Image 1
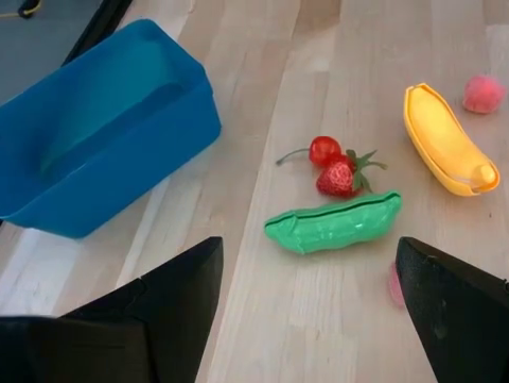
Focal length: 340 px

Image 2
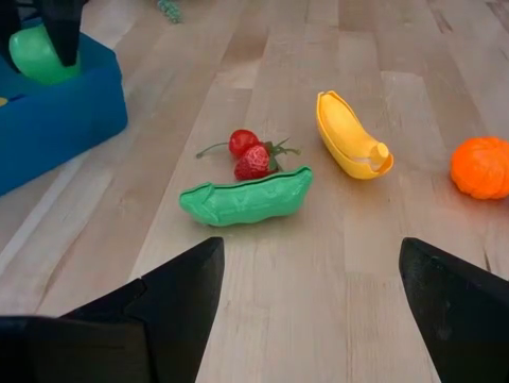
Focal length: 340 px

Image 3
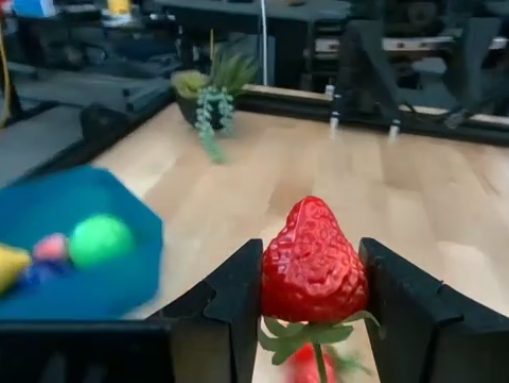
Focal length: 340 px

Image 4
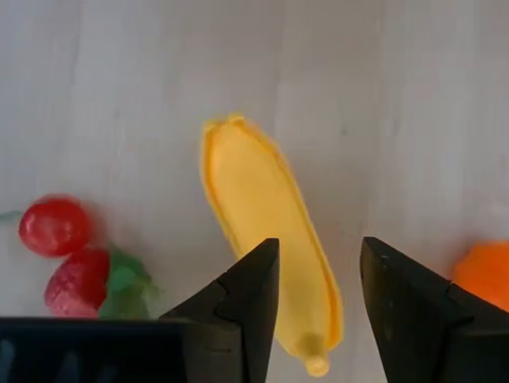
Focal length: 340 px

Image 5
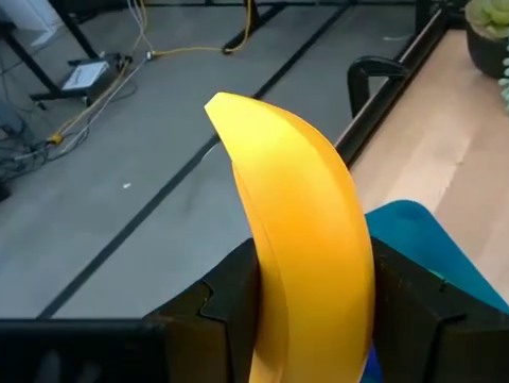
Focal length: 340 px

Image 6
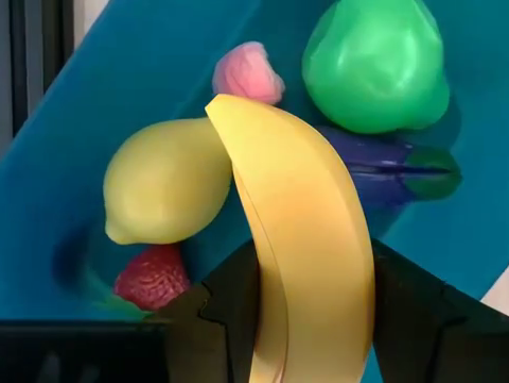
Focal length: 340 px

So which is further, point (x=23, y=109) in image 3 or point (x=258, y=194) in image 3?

Point (x=23, y=109) in image 3

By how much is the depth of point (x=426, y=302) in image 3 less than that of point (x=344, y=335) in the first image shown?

14.4 centimetres

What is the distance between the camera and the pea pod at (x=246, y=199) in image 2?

23.0 centimetres

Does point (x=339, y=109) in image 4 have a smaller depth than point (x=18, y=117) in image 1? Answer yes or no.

Yes

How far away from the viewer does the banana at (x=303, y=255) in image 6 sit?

7.9 centimetres

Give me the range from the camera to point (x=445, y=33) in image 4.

15.8 centimetres

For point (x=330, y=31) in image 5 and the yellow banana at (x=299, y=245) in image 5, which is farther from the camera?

Point (x=330, y=31) in image 5

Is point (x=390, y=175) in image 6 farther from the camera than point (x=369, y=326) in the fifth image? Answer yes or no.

Yes

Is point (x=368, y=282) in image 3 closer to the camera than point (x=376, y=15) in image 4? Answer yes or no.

Yes

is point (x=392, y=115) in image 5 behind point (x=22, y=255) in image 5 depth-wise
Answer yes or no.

No

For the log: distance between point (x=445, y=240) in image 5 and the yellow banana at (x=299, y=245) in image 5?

18.2 centimetres

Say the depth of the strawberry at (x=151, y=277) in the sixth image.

13.4 centimetres

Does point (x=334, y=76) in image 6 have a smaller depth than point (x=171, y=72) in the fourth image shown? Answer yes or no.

Yes

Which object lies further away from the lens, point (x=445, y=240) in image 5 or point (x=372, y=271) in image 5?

Point (x=445, y=240) in image 5

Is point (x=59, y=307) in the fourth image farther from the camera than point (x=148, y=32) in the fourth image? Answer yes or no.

No

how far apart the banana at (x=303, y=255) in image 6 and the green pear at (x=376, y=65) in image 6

6.3 centimetres

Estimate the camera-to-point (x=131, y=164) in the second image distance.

29.3 centimetres

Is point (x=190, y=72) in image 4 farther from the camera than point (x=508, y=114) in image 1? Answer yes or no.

No

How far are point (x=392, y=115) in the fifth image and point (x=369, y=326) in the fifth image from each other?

37.0 centimetres

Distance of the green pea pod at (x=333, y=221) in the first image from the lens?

22.1 centimetres

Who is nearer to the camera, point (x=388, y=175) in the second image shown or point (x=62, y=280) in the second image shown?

Point (x=62, y=280) in the second image shown

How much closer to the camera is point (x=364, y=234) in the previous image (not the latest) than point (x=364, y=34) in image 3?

18.7 centimetres

